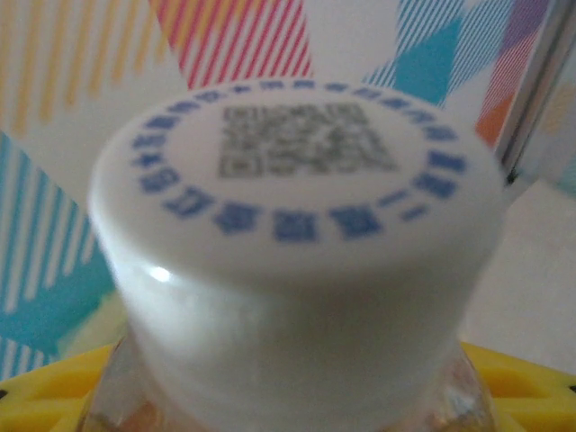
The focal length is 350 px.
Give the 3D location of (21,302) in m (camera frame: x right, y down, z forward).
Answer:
(-0.158, 0.052, 0.211)

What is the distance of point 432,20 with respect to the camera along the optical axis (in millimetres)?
288

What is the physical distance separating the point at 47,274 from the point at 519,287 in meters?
0.553

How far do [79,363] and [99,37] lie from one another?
0.145 m

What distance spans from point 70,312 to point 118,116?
0.143 m

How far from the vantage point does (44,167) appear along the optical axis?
17.4 centimetres

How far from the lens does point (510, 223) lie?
0.549 metres

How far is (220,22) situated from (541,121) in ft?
1.818

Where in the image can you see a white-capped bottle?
(297,243)

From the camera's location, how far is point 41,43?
5.76 inches

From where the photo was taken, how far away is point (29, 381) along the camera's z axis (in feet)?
0.214

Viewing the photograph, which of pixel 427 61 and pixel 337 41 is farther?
pixel 427 61

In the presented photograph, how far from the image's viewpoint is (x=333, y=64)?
0.247 meters

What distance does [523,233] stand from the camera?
536mm

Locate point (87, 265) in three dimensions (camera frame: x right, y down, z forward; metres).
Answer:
(-0.124, 0.030, 0.223)

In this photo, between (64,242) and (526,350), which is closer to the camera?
(64,242)

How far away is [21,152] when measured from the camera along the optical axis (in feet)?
0.540

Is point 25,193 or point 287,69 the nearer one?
point 25,193
